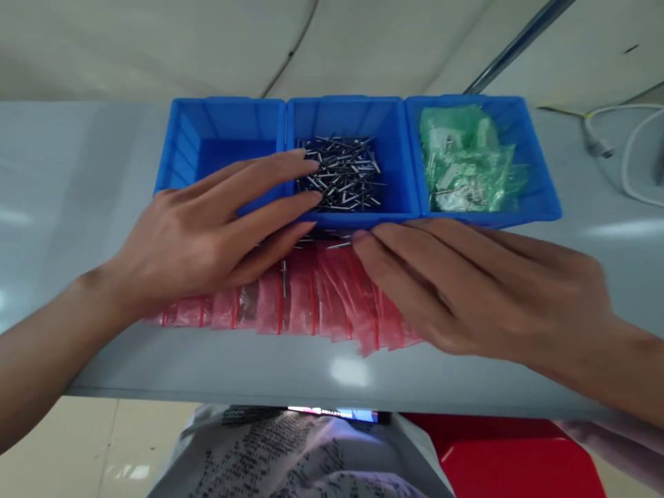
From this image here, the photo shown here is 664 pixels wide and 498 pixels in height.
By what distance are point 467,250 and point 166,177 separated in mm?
201

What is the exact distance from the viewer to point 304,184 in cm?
21.0

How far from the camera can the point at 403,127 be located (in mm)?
193

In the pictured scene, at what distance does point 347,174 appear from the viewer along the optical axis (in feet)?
0.70

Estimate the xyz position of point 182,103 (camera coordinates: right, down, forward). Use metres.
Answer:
(-0.126, -0.165, 0.160)

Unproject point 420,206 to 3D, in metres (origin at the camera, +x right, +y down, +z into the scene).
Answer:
(0.061, -0.040, 0.176)

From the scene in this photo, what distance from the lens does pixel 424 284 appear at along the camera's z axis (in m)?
0.12

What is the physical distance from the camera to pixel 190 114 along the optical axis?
17.1cm

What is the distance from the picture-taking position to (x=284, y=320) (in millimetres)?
165

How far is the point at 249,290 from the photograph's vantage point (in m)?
0.17

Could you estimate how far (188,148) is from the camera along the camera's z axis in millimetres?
177

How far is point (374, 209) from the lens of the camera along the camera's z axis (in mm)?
220

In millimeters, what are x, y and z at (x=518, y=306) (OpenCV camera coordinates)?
(66, 28, 99)

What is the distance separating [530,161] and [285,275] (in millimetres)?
225
